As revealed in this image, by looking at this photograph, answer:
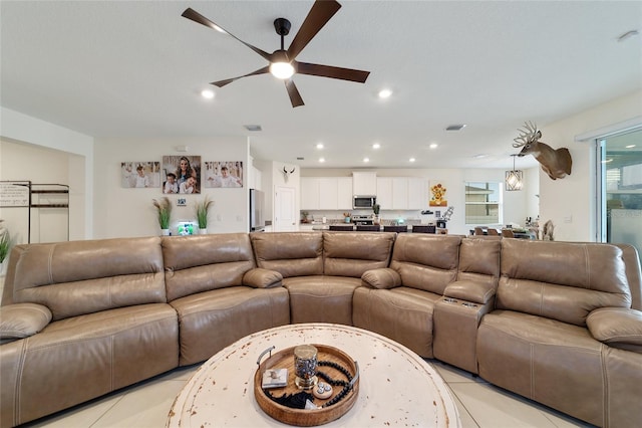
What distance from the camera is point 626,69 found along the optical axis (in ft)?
7.61

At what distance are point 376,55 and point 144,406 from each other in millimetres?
3237

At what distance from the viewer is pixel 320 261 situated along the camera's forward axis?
309 cm

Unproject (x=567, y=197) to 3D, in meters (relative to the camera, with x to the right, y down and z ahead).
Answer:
(3.80, -0.26, 3.66)

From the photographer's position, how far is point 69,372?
1520mm

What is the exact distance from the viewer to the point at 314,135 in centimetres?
436

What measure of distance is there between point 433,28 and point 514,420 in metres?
2.72

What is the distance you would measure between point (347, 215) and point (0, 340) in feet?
22.8

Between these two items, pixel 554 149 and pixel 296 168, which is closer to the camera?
pixel 554 149

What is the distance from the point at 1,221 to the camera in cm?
486

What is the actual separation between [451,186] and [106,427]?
28.0 ft

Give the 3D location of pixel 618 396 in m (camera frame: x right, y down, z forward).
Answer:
(1.65, 1.01, 1.32)

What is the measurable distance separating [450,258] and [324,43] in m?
2.32

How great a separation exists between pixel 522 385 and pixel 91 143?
22.5ft

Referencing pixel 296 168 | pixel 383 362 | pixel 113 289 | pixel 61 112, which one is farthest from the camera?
pixel 296 168

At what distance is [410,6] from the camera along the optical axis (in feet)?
5.18

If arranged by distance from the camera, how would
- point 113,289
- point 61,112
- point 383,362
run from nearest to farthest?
point 383,362
point 113,289
point 61,112

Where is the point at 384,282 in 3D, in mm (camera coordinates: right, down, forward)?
(666, 719, 2484)

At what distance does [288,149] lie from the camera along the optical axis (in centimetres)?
532

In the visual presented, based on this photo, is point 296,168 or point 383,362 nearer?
point 383,362

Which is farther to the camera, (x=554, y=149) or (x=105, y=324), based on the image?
(x=554, y=149)

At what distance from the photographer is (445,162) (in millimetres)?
6699

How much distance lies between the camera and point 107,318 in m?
1.76
